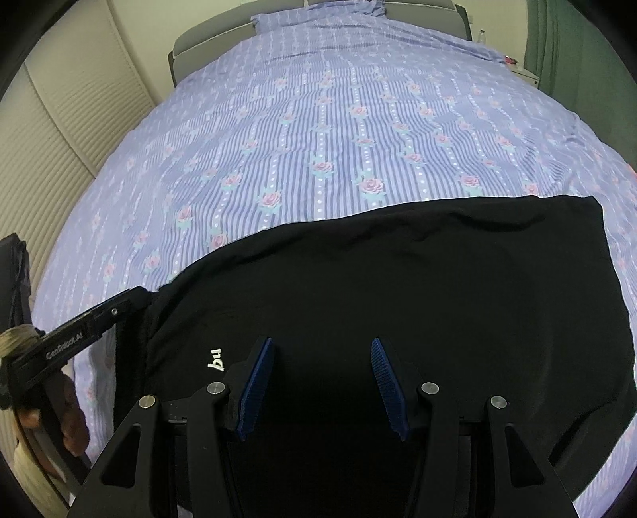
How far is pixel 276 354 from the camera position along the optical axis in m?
0.142

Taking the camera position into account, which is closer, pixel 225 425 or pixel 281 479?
pixel 225 425

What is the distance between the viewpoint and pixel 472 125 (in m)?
0.241

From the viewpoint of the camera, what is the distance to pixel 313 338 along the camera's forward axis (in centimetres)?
14.9

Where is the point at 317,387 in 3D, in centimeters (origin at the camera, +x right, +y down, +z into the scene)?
(-0.2, 7.2, 14.0)

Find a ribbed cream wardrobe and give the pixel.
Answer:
(60, 132)

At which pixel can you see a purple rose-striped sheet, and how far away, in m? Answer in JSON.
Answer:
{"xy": [339, 132], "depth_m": 0.262}

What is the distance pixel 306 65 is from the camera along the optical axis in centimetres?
45.4

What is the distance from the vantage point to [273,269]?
0.170 meters

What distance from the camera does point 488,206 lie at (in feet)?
0.533

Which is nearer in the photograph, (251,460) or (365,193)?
(251,460)

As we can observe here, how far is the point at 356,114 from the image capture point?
0.278 meters

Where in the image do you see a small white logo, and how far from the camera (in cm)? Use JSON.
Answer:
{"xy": [216, 360], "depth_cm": 14.4}

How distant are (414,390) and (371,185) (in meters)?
0.182

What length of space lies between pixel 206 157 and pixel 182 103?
0.589 meters

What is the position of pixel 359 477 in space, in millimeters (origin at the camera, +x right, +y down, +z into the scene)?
(26, 134, 116)

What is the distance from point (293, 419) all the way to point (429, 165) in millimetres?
253

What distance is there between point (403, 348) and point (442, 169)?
0.593 feet

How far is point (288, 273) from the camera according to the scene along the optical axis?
0.168 metres

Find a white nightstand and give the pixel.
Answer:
[528,74]

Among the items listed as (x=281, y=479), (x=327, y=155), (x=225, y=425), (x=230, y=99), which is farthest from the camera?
(x=230, y=99)
